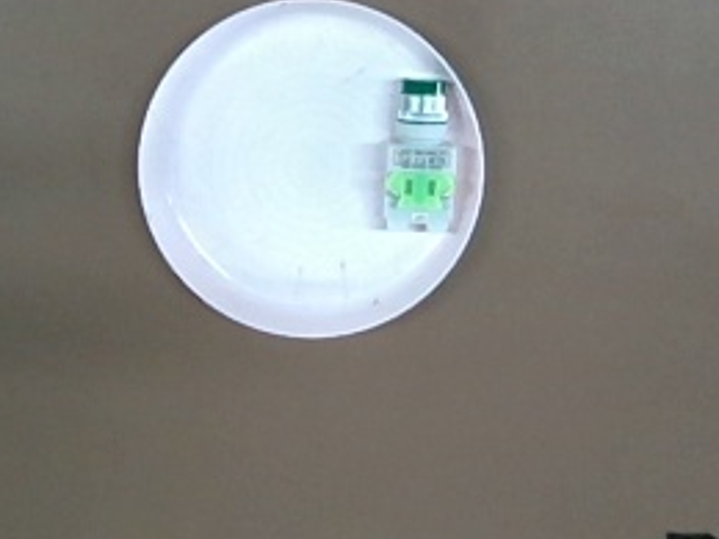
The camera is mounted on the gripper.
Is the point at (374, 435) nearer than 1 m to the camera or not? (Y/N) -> Y
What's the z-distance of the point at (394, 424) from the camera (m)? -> 0.627 m
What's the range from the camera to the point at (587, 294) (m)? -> 0.608 m
